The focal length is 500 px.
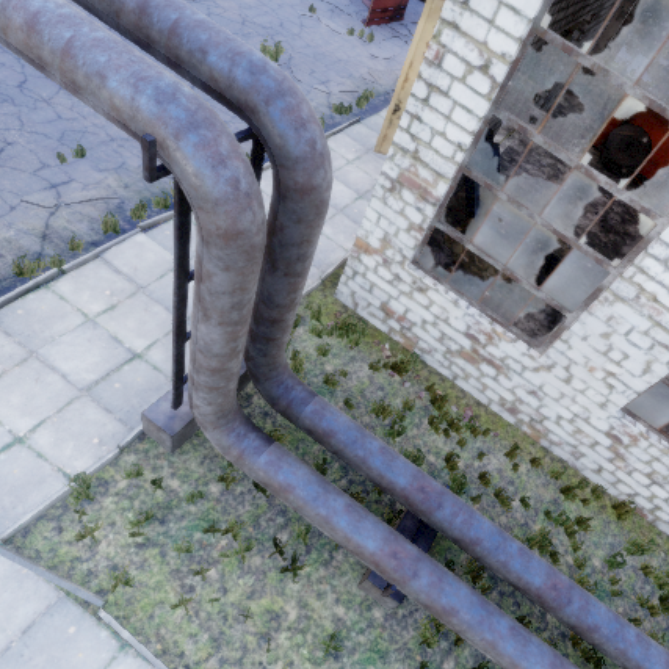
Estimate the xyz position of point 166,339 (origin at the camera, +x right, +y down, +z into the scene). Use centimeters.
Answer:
(-281, 10, 906)

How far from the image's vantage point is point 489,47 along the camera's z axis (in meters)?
6.33

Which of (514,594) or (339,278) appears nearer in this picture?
(514,594)

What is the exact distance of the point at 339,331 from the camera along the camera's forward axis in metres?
9.84

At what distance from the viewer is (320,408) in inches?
292

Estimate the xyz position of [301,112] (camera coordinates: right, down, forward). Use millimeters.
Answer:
(-266, -1997, 4681)

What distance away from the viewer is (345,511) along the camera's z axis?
6549mm

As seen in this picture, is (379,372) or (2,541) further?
(379,372)

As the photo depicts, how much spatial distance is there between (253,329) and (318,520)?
265cm

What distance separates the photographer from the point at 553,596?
6.52 metres

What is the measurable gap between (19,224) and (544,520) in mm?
10793

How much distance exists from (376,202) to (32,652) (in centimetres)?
767

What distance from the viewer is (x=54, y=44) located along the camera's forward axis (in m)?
4.17

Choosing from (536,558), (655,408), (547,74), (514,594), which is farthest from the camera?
(547,74)

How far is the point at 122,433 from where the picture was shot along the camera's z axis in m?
7.88

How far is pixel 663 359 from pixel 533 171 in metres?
10.4

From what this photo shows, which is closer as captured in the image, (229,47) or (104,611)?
(229,47)

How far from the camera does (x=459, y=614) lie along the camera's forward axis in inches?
240

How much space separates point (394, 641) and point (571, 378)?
16.7 feet

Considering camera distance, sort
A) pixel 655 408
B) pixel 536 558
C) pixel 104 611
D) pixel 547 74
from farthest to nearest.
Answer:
pixel 547 74
pixel 655 408
pixel 536 558
pixel 104 611

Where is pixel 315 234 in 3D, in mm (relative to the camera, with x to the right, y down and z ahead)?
(-168, -1057, 5450)

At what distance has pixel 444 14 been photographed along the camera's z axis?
6449mm

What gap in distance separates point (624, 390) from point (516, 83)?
301 inches
